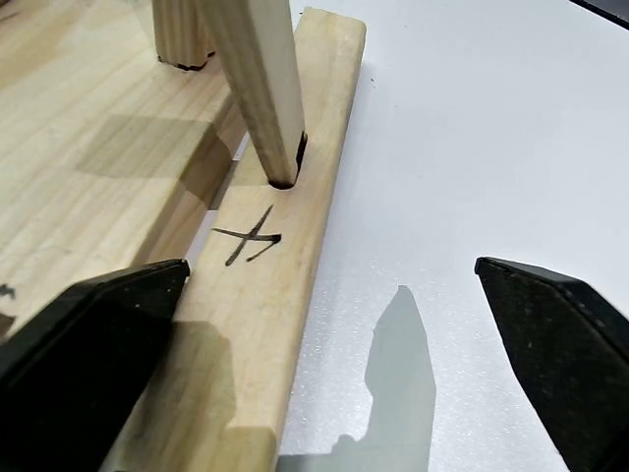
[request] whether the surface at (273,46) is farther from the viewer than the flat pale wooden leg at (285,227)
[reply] no
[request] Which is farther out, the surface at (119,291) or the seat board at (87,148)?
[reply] The seat board at (87,148) is further away.
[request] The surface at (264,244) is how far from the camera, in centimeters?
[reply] 9.8 cm, roughly.
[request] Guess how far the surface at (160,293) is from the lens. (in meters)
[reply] That's 0.079 m.
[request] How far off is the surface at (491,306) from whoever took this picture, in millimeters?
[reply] Approximately 89 mm.
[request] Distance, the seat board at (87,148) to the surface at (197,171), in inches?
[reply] About 1.6 in, straight-line.
